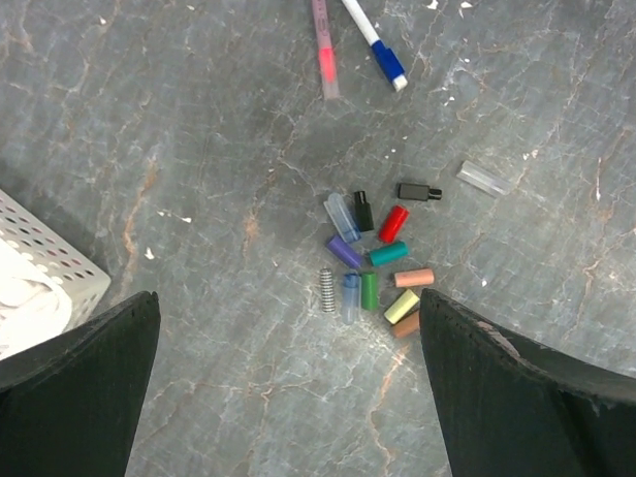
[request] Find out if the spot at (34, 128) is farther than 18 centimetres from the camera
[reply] Yes
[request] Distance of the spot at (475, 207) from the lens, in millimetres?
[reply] 371 millimetres
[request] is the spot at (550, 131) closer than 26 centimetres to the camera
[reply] No
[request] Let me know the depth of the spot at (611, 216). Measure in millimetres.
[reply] 365 millimetres
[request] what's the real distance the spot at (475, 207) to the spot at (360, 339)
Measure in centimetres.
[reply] 14.6 centimetres
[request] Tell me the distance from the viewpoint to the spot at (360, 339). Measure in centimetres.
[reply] 38.6 centimetres
